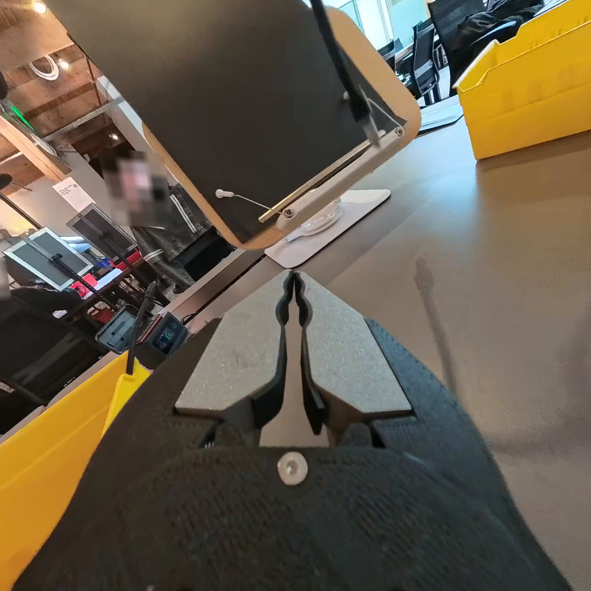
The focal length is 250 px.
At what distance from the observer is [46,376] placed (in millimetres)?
1615

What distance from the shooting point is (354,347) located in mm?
84

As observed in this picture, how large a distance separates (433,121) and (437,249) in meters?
0.506

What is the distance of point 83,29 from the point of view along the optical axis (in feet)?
1.067

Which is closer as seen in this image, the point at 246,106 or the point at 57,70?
the point at 246,106

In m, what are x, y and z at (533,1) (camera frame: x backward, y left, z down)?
(-1.451, -1.391, -1.719)

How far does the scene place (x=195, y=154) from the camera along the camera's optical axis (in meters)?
0.310

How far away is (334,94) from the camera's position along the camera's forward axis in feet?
1.119

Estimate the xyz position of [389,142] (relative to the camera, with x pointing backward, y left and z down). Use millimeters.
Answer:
(-323, -123, -199)

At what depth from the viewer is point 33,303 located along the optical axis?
4.966ft

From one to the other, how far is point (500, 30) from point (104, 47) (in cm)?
197.3

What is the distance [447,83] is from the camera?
11.321 ft

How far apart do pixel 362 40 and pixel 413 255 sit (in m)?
0.335

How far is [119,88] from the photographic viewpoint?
0.310m

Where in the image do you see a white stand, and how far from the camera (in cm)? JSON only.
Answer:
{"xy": [326, 220], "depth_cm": 44.6}

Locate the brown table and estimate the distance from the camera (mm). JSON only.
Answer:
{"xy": [464, 287], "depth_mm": 211}

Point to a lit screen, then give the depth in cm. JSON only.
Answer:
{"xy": [164, 339], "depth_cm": 37.4}

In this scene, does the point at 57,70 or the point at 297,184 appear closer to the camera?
the point at 297,184

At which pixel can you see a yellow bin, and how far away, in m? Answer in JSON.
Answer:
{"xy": [524, 96], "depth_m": 0.279}

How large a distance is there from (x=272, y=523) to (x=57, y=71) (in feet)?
19.162

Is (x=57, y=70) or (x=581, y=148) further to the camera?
(x=57, y=70)
